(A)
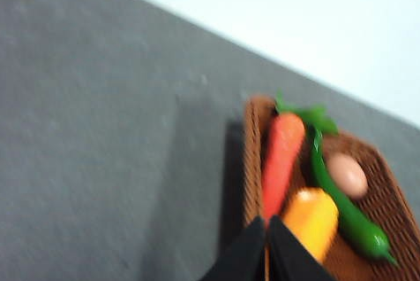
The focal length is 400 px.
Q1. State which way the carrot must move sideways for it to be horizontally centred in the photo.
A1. left

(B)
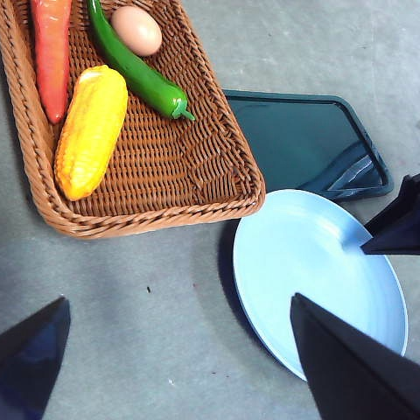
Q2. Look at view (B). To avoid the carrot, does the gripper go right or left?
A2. right

